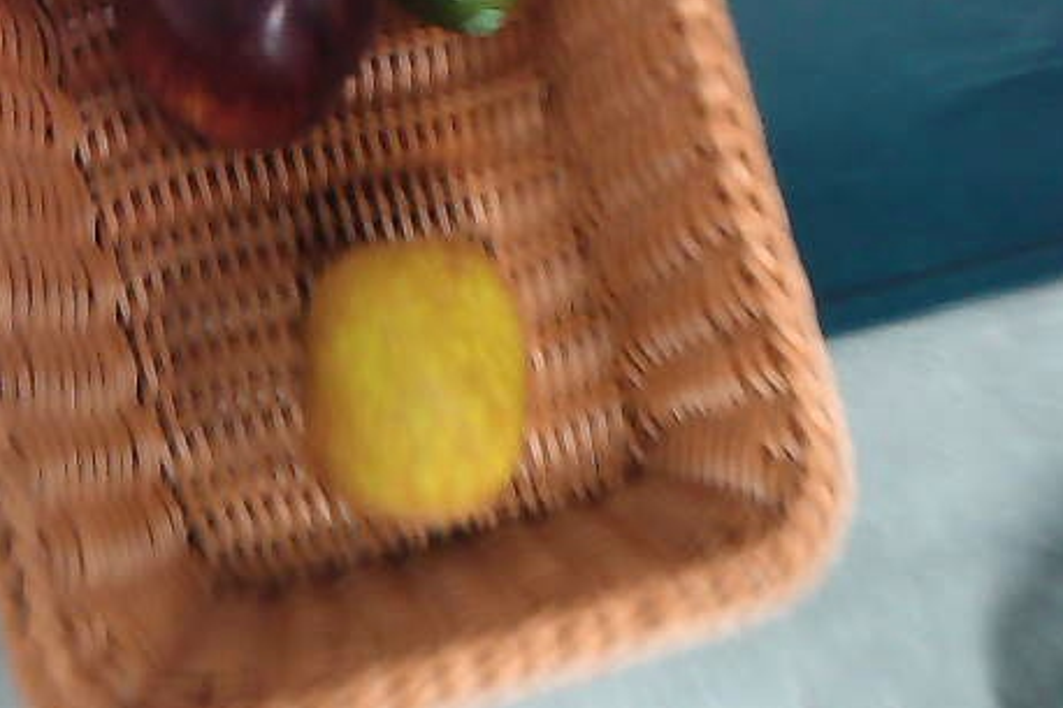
[INFO] gripper opening for the yellowish fruit at (416, 379): 54 mm
[INFO] line length the yellowish fruit at (416, 379) to the wicker basket at (40, 407): 86 mm
